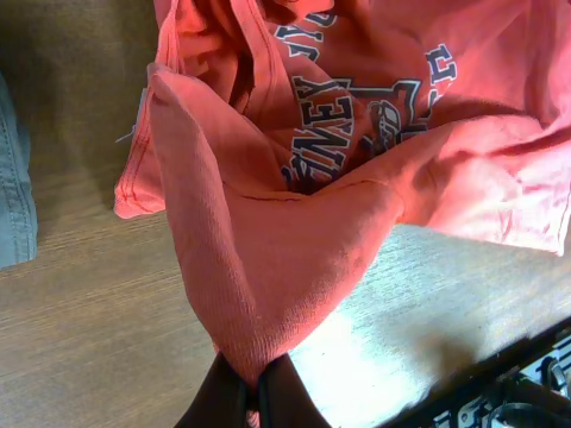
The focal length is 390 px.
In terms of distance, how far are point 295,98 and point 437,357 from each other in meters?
0.363

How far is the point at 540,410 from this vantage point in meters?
0.466

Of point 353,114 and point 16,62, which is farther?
point 353,114

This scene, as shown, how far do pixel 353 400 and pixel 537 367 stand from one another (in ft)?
0.958

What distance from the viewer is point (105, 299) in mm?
284

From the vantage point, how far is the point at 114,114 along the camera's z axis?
270mm

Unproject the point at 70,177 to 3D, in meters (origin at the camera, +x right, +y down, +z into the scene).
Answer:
(-0.152, -0.026, 0.262)

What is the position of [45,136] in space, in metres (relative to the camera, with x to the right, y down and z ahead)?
(-0.164, -0.053, 0.251)

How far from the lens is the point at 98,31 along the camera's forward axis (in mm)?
258

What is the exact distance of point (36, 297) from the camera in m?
0.261

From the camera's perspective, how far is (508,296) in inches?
21.15

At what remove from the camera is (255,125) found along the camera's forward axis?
0.287 metres

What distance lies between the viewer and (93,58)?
0.848ft

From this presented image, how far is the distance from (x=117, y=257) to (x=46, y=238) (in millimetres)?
50

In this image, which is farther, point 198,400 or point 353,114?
point 353,114

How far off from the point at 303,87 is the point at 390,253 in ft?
0.667

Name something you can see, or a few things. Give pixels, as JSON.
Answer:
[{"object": "shirt", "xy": [268, 239]}]

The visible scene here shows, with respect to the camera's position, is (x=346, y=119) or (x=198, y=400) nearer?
(x=198, y=400)
